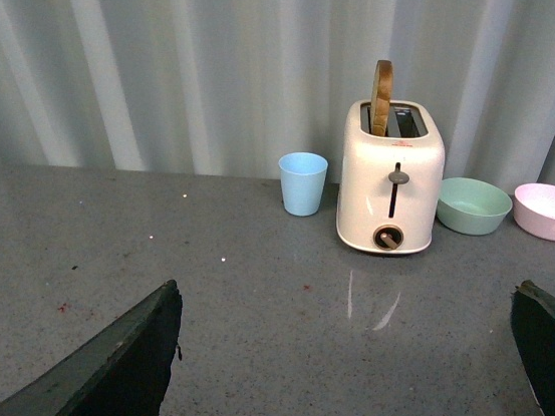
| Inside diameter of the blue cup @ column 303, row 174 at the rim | 7.1 cm |
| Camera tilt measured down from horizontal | 31° |
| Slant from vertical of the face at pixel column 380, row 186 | 1° |
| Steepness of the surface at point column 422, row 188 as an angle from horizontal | 90° |
